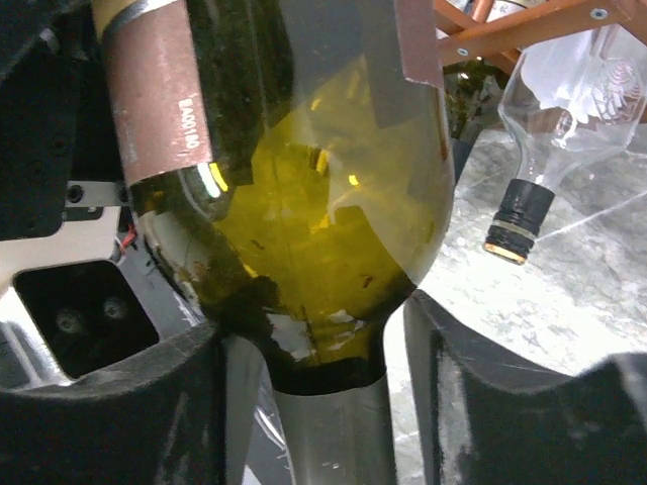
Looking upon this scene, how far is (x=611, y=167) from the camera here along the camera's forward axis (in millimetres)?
376

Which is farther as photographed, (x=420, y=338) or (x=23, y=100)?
(x=23, y=100)

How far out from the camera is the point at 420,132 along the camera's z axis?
0.092m

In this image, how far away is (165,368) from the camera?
0.080 meters

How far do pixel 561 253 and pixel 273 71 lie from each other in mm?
380

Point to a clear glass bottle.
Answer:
[575,91]

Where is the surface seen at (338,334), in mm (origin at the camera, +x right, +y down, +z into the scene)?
(3, 21, 98)

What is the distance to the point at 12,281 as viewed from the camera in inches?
5.56

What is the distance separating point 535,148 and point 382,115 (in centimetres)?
21.4

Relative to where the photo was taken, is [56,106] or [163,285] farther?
[163,285]

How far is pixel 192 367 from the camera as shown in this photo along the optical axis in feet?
0.274

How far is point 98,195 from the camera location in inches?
6.00

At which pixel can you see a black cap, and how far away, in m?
[517, 222], 0.260 m

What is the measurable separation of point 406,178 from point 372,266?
0.064 ft

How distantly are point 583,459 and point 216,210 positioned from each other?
71 mm

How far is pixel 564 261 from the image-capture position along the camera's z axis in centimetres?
38.4

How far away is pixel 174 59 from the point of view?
0.081m

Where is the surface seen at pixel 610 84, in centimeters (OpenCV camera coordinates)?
(16.2, -8.9, 23.5)

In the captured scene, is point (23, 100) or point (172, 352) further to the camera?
point (23, 100)
